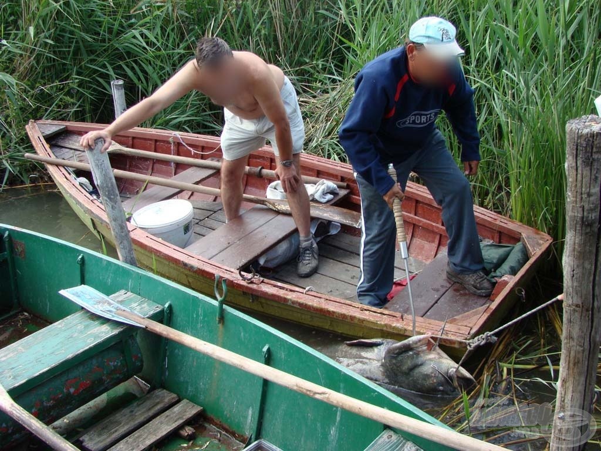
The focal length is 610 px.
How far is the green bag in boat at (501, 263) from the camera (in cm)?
383.0
